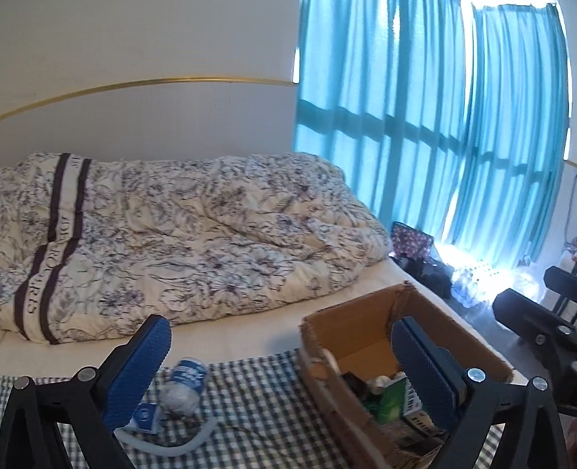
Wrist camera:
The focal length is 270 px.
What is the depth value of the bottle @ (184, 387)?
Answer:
~0.334 m
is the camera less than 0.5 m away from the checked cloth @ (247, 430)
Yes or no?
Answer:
yes
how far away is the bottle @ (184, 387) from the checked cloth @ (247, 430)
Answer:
~0.116 m
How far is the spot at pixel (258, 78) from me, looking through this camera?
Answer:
~1.084 m
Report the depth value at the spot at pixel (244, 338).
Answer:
~0.508 m
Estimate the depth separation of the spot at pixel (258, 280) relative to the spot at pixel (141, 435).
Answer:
~0.295 m
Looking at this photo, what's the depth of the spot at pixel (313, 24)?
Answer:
~1.081 m
